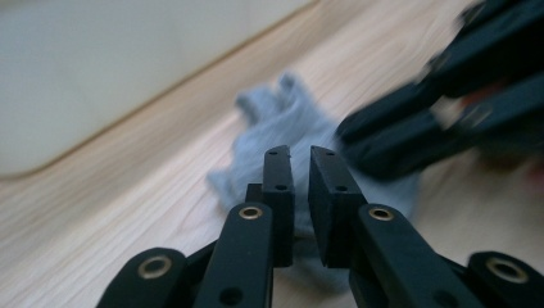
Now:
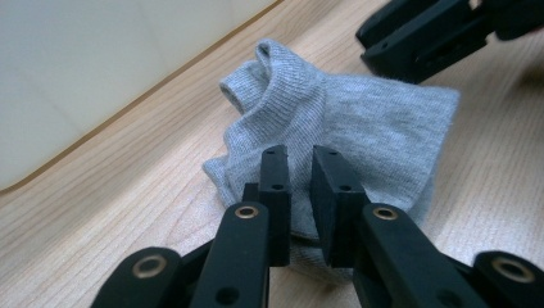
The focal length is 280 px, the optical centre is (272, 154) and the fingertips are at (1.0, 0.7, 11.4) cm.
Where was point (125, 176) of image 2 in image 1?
[141, 168]
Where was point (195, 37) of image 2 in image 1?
[215, 43]
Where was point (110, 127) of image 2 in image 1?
[130, 121]
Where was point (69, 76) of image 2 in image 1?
[101, 70]
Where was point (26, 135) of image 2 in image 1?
[57, 121]
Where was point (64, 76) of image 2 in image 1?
[97, 70]
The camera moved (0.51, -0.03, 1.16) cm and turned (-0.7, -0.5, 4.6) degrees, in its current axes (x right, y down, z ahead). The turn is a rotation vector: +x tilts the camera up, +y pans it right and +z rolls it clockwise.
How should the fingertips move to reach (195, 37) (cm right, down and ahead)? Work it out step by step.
Match in image 1: (215, 43)
Lens distortion: small
With the camera's turn undone = (215, 43) rotated by (0.7, 0.5, -4.6) degrees = (208, 44)
Parallax in x = 208 − 195 = 13 px
Pixels from centre = 208 − 272 = -64 px
Depth = (focal length × move right − pixels from centre × move ahead) / parallax = (280 × 0.51 − (-64) × 1.16) / 13 = (142.8 − (-74.24)) / 13 = 217.04 / 13 = 16.7 cm
Right of the camera = (x − centre x) × depth / focal length = (195 − 272) × 16.7 / 280 = -4.6 cm
Down from the camera = (y − centre y) × depth / focal length = (37 − 154) × 16.7 / 280 = -7.0 cm
Offset = (right, down, depth) − fingertips = (-4.6, -7.0, 16.7) − (1.0, 0.7, 11.4) = (-5.6, -7.7, 5.3) cm
If I closed now, would that point be between the fingertips? no
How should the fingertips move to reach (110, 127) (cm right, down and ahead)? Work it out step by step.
Match in image 1: (130, 121)
Lens distortion: small
With the camera's turn undone = (130, 121) rotated by (0.7, 0.5, -4.6) degrees = (131, 129)
Parallax in x = 131 − 110 = 21 px
Pixels from centre = 131 − 272 = -141 px
Depth = (focal length × move right − pixels from centre × move ahead) / parallax = (280 × 0.51 − (-141) × 1.16) / 21 = (142.8 − (-163.56)) / 21 = 306.36 / 21 = 14.6 cm
Right of the camera = (x − centre x) × depth / focal length = (110 − 272) × 14.6 / 280 = -8.4 cm
Down from the camera = (y − centre y) × depth / focal length = (127 − 154) × 14.6 / 280 = -1.4 cm
Offset = (right, down, depth) − fingertips = (-8.4, -1.4, 14.6) − (1.0, 0.7, 11.4) = (-9.4, -2.1, 3.2) cm
If I closed now, would that point be between the fingertips? no
